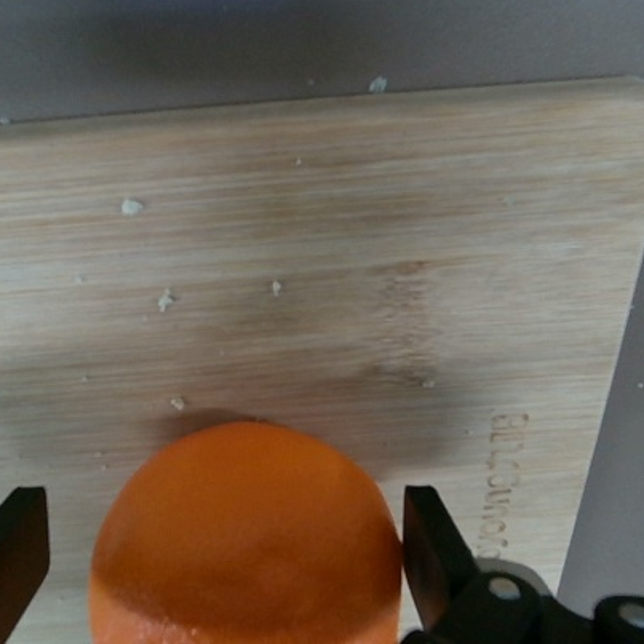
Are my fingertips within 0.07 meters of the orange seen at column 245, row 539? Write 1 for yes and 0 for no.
1
